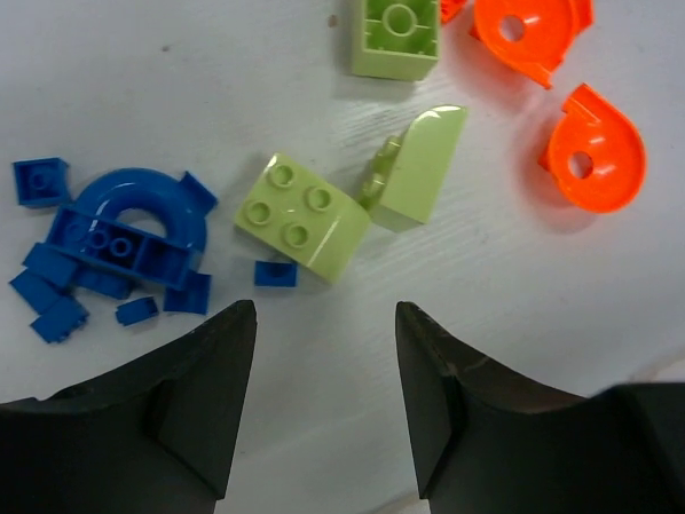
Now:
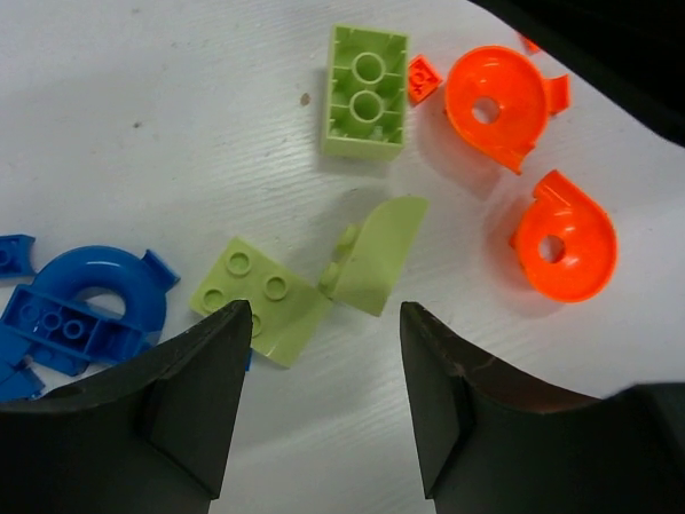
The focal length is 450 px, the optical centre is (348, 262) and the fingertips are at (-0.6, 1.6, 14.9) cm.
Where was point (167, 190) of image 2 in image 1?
[201, 112]
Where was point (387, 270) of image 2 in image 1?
[431, 180]
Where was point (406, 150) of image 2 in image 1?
[436, 70]
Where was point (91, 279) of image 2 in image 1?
[131, 201]
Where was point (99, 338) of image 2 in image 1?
[146, 256]
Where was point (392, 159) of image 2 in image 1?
[423, 79]
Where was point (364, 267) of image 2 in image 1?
[409, 178]
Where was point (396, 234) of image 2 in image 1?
[439, 144]
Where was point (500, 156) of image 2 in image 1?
[529, 71]
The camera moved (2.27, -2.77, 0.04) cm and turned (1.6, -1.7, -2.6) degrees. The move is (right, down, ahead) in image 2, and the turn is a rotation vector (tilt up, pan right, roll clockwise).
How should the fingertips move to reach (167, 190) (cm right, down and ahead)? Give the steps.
In image 1: (201, 112)
Lens distortion: small
Without the rotation = (201, 112) rotated by (-1.6, 1.7, 2.6) degrees = (223, 121)
Disparity in y = 121 - 190 = -69 px
Pixels from centre = 121 - 262 = -141 px
Depth = (focal length * move down - pixels from centre * move ahead) / disparity = (450 * (-2.77) - (-141) * 0.04) / (-69) = (-1246.5 - (-5.64)) / (-69) = -1240.86 / (-69) = 18.0 cm
Right of the camera = (x - centre x) * depth / focal length = (167 - 348) * 18.0 / 450 = -7.2 cm
Down from the camera = (y - centre y) * depth / focal length = (190 - 262) * 18.0 / 450 = -2.9 cm
From the fingertips = (right, down, depth) - fingertips = (-7.2, -2.9, 18.0) - (-0.6, 1.6, 14.9) = (-6.6, -4.5, 3.1) cm
Is that point where the fingertips would close? no
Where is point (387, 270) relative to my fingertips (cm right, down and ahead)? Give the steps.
In image 1: (431, 180)
Lens distortion: small
Without the rotation = (431, 180) rotated by (-1.6, 1.7, 2.6) degrees = (448, 197)
Disparity in y = 197 - 270 = -73 px
Pixels from centre = 197 - 262 = -65 px
Depth = (focal length * move down - pixels from centre * move ahead) / disparity = (450 * (-2.77) - (-65) * 0.04) / (-73) = (-1246.5 - (-2.6)) / (-73) = -1243.9 / (-73) = 17.0 cm
Right of the camera = (x - centre x) * depth / focal length = (387 - 348) * 17.0 / 450 = 1.5 cm
Down from the camera = (y - centre y) * depth / focal length = (270 - 262) * 17.0 / 450 = 0.3 cm
From the fingertips = (right, down, depth) - fingertips = (1.5, 0.3, 17.0) - (-0.6, 1.6, 14.9) = (2.1, -1.3, 2.1) cm
Is that point where the fingertips would close? no
